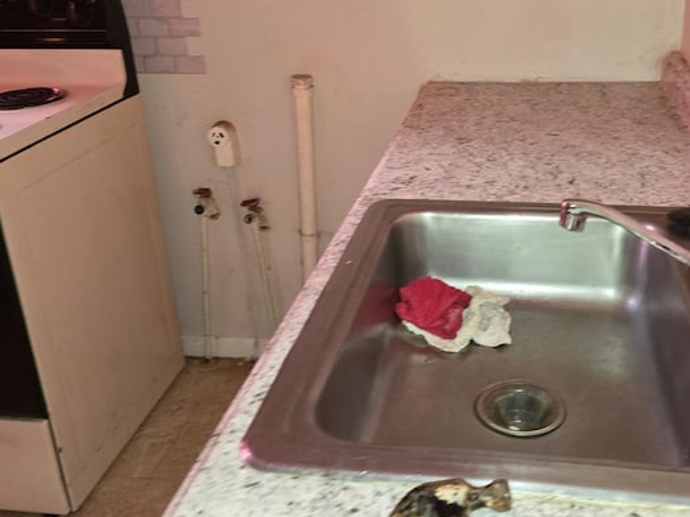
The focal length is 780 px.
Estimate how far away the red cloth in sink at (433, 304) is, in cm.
116.2
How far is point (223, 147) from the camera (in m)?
2.357
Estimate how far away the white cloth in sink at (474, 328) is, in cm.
115.4
